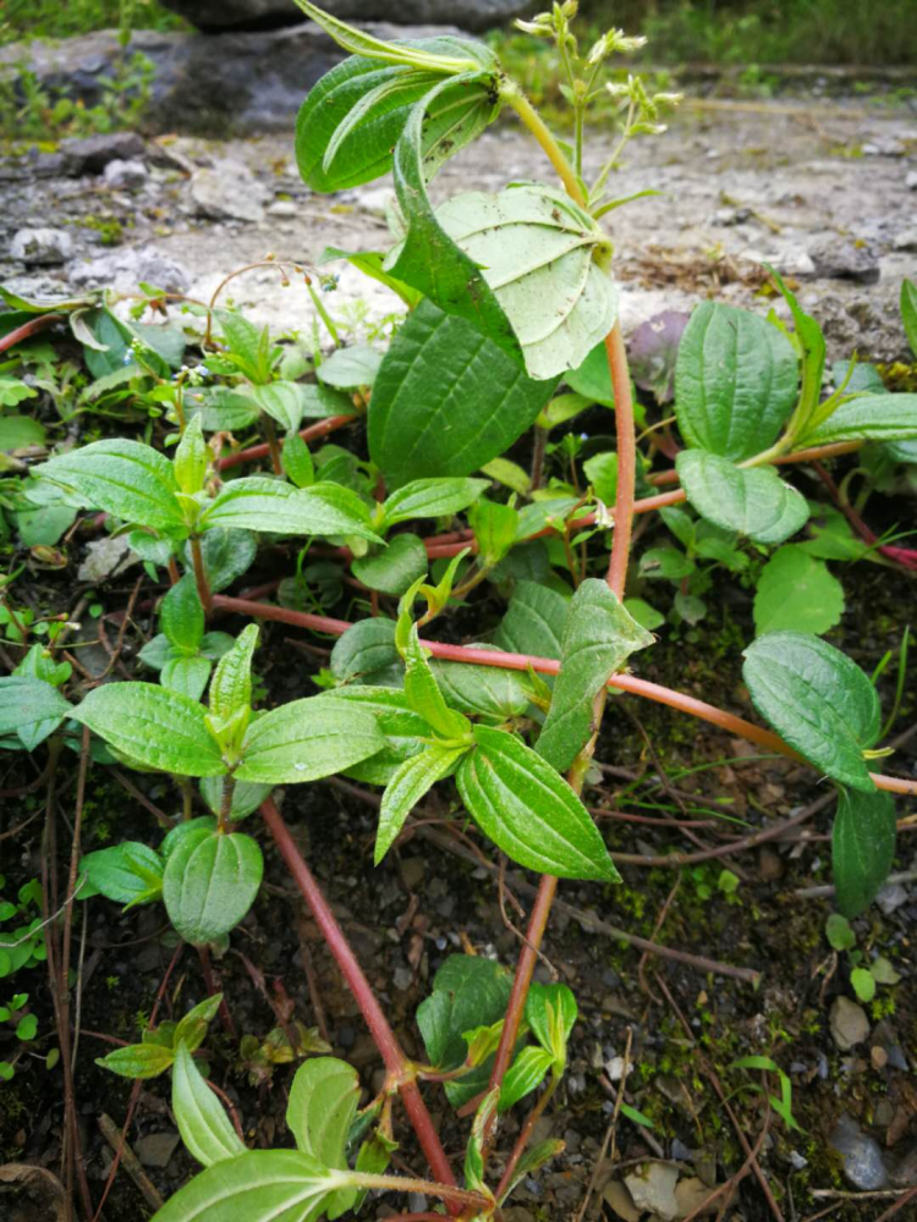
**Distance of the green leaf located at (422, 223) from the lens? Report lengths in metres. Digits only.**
0.246

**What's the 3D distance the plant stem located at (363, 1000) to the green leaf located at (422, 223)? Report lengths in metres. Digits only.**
0.205

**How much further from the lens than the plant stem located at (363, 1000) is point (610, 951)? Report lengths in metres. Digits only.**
0.055

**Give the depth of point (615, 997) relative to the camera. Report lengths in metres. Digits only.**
0.325

